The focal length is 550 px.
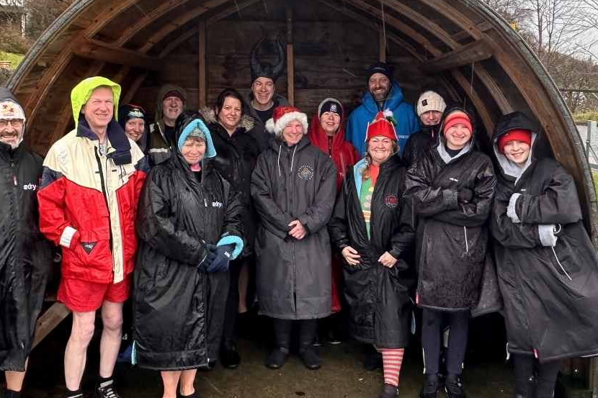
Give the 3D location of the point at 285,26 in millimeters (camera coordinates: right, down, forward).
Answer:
(-133, -1732, 5455)

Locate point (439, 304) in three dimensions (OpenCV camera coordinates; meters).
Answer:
(0.85, 0.64, 3.39)

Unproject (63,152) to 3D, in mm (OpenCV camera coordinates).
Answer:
(-1296, -260, 3048)

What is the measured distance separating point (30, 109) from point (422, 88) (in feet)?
11.5

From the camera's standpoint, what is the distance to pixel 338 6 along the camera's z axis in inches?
212

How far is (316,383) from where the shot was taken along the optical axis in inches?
154

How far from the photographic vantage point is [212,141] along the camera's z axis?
12.4 ft

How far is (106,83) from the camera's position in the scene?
124 inches

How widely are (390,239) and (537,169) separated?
1.01 m

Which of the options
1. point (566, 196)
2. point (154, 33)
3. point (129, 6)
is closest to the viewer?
point (566, 196)

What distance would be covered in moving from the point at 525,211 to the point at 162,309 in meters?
2.13

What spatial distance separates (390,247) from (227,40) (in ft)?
9.74

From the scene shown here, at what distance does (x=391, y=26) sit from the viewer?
5.25 metres

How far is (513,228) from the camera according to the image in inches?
126

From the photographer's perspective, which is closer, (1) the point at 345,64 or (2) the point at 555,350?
(2) the point at 555,350

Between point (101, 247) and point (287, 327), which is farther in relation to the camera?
point (287, 327)

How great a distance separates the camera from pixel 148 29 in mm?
4613

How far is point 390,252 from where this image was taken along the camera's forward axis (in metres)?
3.63

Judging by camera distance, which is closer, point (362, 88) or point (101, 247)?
point (101, 247)

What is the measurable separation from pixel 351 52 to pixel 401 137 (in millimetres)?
1328

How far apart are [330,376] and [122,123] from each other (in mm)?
2349

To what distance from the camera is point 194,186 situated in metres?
3.26

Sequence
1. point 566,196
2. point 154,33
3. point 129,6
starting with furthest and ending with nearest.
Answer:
point 154,33, point 129,6, point 566,196
